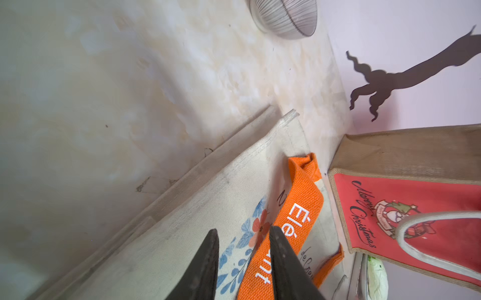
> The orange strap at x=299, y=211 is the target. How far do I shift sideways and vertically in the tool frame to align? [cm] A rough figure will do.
It's 6 centimeters to the right and 6 centimeters down.
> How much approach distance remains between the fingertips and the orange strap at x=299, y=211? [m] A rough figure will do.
Roughly 0.07 meters.
